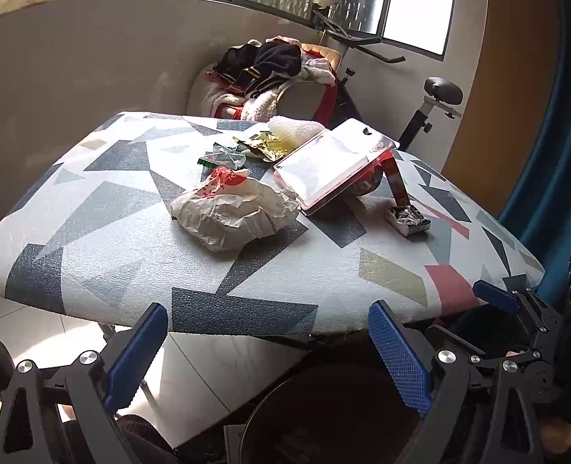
whether the exercise bike at pixel (432, 98) is farther from the viewer than the crumpled white paper bag at pixel (232, 214)
Write 1 for yes and 0 for no. 1
In this picture, how far from the camera is the crushed cigarette pack at pixel (409, 220) in m? Roughly is fine. About 0.34 m.
What's the distance from my viewpoint to point (406, 133) in m? Roughly is fine. About 1.13 m.
How much further from the camera does point (154, 167) appear to be than the patterned table at pixel (108, 254) in m? Roughly is fine. About 0.14 m.
Tell me whether point (218, 200) is closer to the camera than point (307, 116). Write 1 for yes and 0 for no. 1
